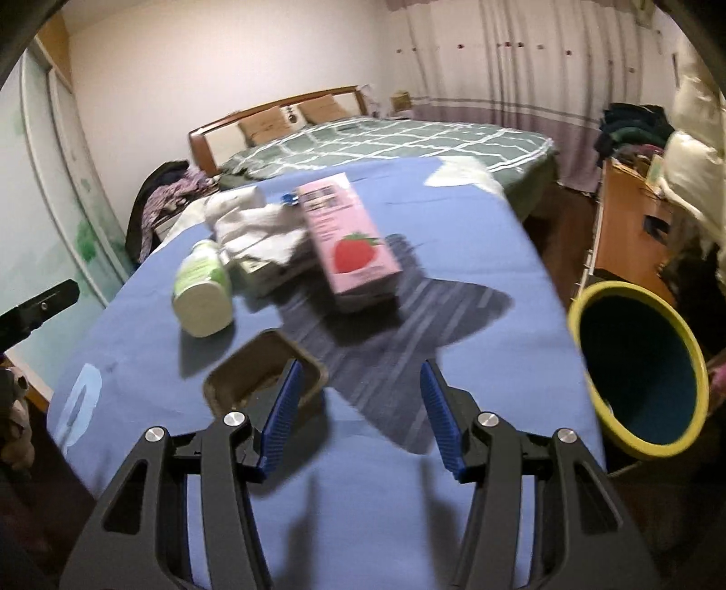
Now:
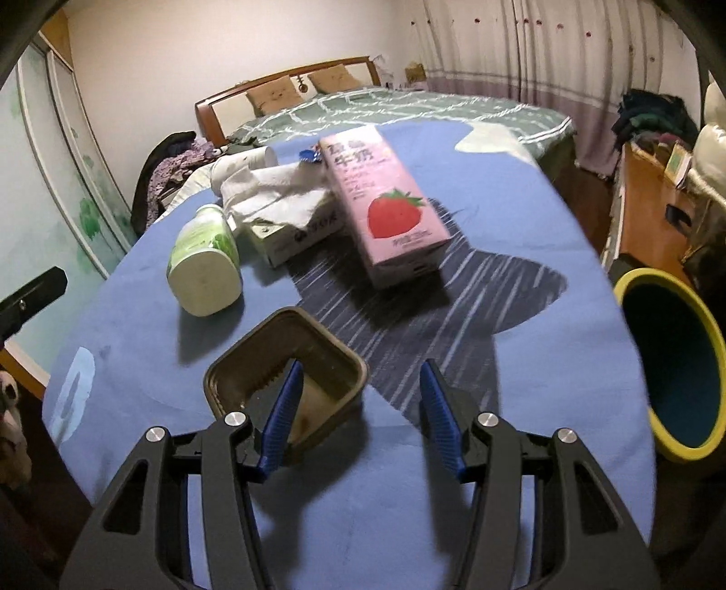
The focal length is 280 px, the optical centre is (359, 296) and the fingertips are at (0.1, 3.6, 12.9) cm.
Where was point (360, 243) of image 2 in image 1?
[328, 276]
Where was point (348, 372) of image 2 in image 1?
[312, 381]
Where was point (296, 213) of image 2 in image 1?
[279, 250]
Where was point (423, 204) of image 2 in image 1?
[378, 243]
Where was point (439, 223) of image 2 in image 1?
[390, 258]
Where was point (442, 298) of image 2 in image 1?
[397, 320]
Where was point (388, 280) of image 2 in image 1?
[353, 306]
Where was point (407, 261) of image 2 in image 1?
[365, 290]
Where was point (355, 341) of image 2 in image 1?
[325, 356]
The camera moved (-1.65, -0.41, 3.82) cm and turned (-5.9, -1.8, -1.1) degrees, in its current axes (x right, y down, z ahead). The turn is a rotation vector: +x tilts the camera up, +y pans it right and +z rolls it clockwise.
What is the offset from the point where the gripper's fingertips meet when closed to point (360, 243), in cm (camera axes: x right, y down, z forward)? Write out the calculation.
In image 1: (328, 276)
Lens distortion: small
Without the rotation = (328, 276) rotated by (5.9, 1.8, 1.1) degrees = (337, 246)
Shift in x = 337 - 360 = -23 px
Pixels from centre = 337 - 359 = -22 px
Depth = (focal length * move right - pixels from centre * move ahead) / shift = (280 * (-1.65) - (-22) * 3.82) / (-23) = (-462 - (-84.04)) / (-23) = -377.96 / (-23) = 16.4 cm
Right of the camera = (x - centre x) * depth / focal length = (360 - 359) * 16.4 / 280 = 0.1 cm
Down from the camera = (y - centre y) * depth / focal length = (243 - 296) * 16.4 / 280 = -3.1 cm
From the fingertips = (right, down, depth) - fingertips = (0.1, -3.1, 16.4) - (0.1, 3.6, 12.9) = (0.0, -6.7, 3.5) cm
Is that point where the fingertips would close? no
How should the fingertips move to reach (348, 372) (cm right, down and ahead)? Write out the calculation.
In image 1: (312, 381)
Lens distortion: small
Without the rotation = (312, 381) rotated by (5.9, 1.8, 1.1) degrees = (321, 349)
Shift in x = 321 - 348 = -27 px
Pixels from centre = 321 - 359 = -38 px
Depth = (focal length * move right - pixels from centre * move ahead) / shift = (280 * (-1.65) - (-38) * 3.82) / (-27) = (-462 - (-145.16)) / (-27) = -316.84 / (-27) = 11.7 cm
Right of the camera = (x - centre x) * depth / focal length = (348 - 359) * 11.7 / 280 = -0.5 cm
Down from the camera = (y - centre y) * depth / focal length = (372 - 296) * 11.7 / 280 = 3.2 cm
From the fingertips = (right, down, depth) - fingertips = (-0.5, 3.2, 11.7) - (0.1, 3.6, 12.9) = (-0.6, -0.4, -1.2) cm
Is that point where the fingertips would close? yes
